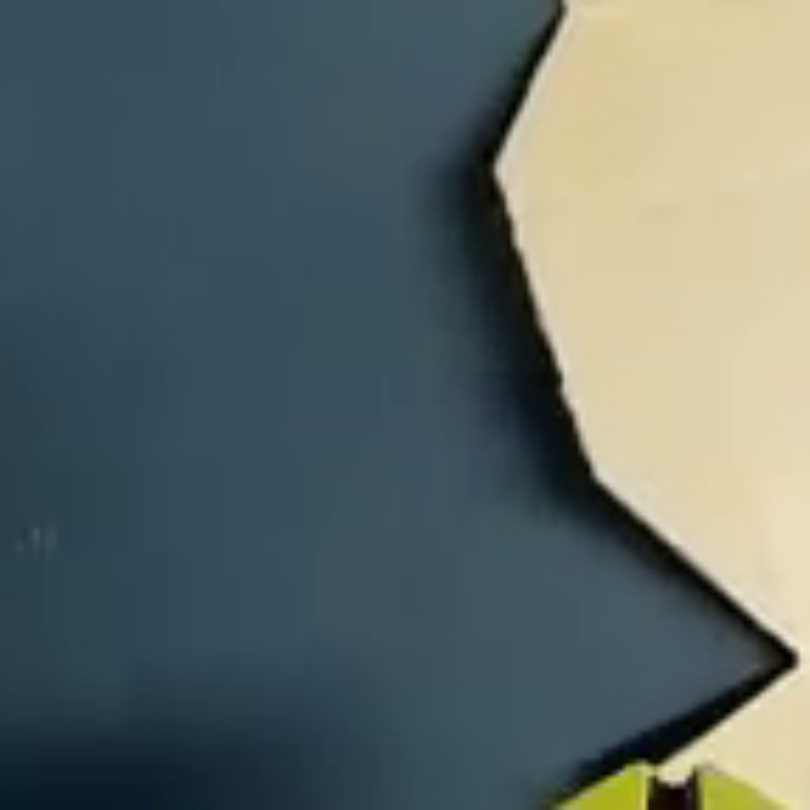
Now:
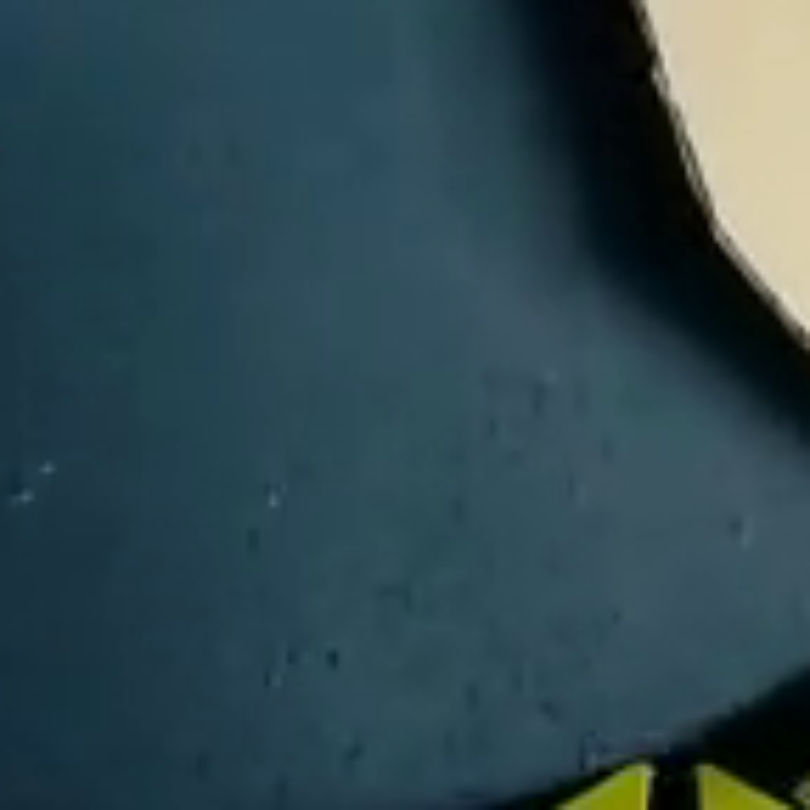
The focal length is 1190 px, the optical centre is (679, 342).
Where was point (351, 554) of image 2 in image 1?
[414, 650]
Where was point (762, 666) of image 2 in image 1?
[646, 713]
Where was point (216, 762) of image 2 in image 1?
[346, 755]
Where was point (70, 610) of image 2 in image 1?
[274, 679]
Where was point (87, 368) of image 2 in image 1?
[279, 560]
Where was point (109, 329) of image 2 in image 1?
[289, 540]
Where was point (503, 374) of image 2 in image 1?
[493, 554]
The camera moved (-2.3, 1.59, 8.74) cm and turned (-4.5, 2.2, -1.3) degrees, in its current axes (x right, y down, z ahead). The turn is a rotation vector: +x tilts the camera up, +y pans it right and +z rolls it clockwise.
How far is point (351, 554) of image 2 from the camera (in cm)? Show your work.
Match in image 1: (414, 650)
Lens distortion: too large to triangulate
Estimated depth ~ 9.1 cm
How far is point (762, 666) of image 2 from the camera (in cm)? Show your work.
Match in image 1: (646, 713)
Lens distortion: too large to triangulate
Estimated depth ~ 11.4 cm
